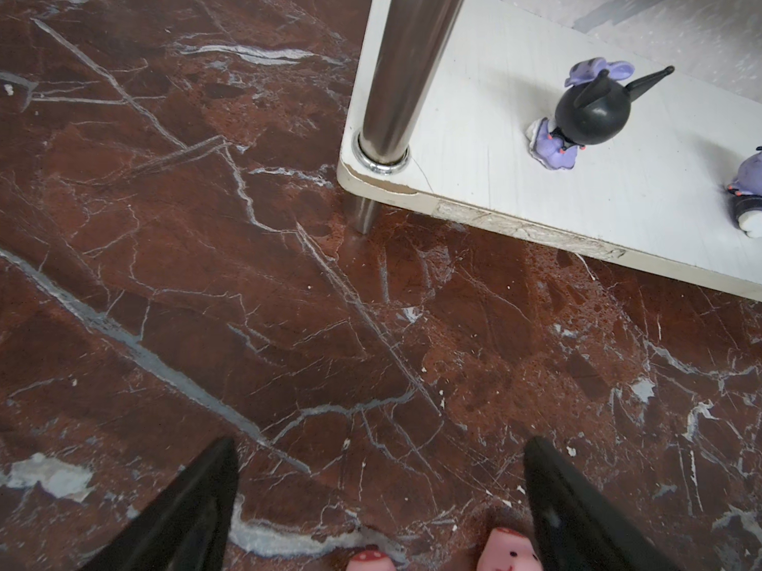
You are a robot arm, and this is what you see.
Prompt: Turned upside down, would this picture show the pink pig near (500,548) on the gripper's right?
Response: no

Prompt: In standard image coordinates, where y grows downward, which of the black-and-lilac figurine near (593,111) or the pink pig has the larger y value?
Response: the pink pig

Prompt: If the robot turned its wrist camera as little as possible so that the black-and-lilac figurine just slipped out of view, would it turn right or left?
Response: left

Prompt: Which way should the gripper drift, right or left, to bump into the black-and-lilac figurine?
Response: right

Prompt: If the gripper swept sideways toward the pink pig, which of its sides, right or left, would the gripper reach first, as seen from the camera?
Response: left

